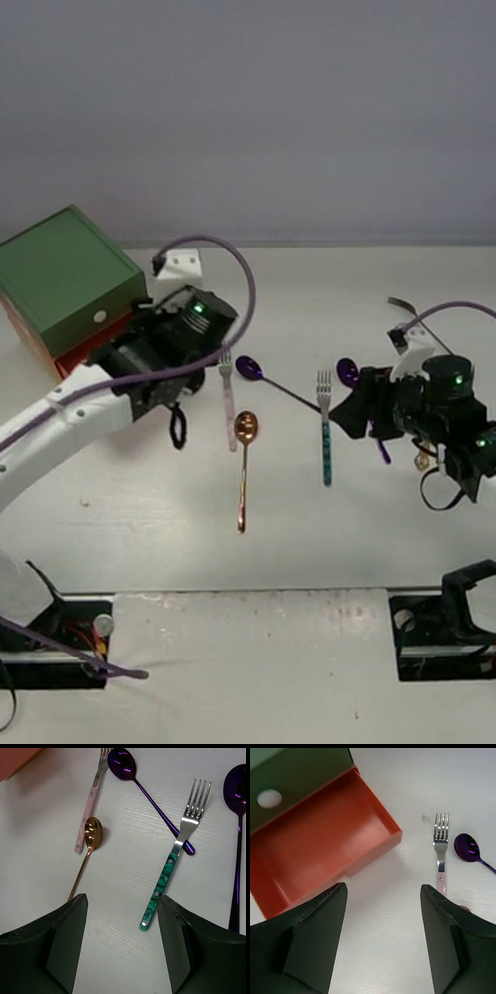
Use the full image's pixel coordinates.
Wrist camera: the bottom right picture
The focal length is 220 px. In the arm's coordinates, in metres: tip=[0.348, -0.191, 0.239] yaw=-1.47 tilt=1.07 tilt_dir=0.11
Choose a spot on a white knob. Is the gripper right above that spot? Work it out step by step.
White knob: at (269, 798)
Where the gripper would land: (391, 898)
Error right in the picture ≈ -0.110 m
Error up in the picture ≈ 0.085 m
Picture right, in the arm's axes = (cos(yaw), sin(yaw)) = (cos(-1.47), sin(-1.47)) = (0.101, -0.995)
Picture up, in the arm's axes = (-sin(yaw), cos(yaw)) = (0.995, 0.101)
Move = error right · picture right + error up · picture up = -0.110 · (0.101, -0.995) + 0.085 · (0.995, 0.101) = (0.073, 0.118) m
Goal = tip + move = (0.348, -0.191) + (0.073, 0.118) = (0.421, -0.073) m
Distance to move = √(0.073² + 0.118²) = 0.139 m
Lined up (within 0.02 m)? 0.139 ≥ 0.02, so no
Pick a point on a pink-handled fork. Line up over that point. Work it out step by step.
Pink-handled fork: at (440, 851)
Where the gripper would land: (391, 898)
Error right in the picture ≈ 0.084 m
Error up in the picture ≈ 0.078 m
Picture right, in the arm's axes = (cos(yaw), sin(yaw)) = (cos(-1.47), sin(-1.47)) = (0.101, -0.995)
Picture up, in the arm's axes = (-sin(yaw), cos(yaw)) = (0.995, 0.101)
Move = error right · picture right + error up · picture up = 0.084 · (0.101, -0.995) + 0.078 · (0.995, 0.101) = (0.086, -0.076) m
Goal = tip + move = (0.348, -0.191) + (0.086, -0.076) = (0.434, -0.267) m
Distance to move = √(0.086² + (-0.076)²) = 0.115 m
Lined up before the move (within 0.02 m)? 0.115 ≥ 0.02, so no
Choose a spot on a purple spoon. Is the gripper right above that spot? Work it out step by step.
Purple spoon: at (469, 848)
Where the gripper would land: (391, 898)
Error right in the picture ≈ 0.127 m
Error up in the picture ≈ 0.079 m
Picture right, in the arm's axes = (cos(yaw), sin(yaw)) = (cos(-1.47), sin(-1.47)) = (0.101, -0.995)
Picture up, in the arm's axes = (-sin(yaw), cos(yaw)) = (0.995, 0.101)
Move = error right · picture right + error up · picture up = 0.127 · (0.101, -0.995) + 0.079 · (0.995, 0.101) = (0.091, -0.118) m
Goal = tip + move = (0.348, -0.191) + (0.091, -0.118) = (0.439, -0.309) m
Distance to move = √(0.091² + (-0.118)²) = 0.149 m
Lined up (within 0.02 m)? 0.149 ≥ 0.02, so no
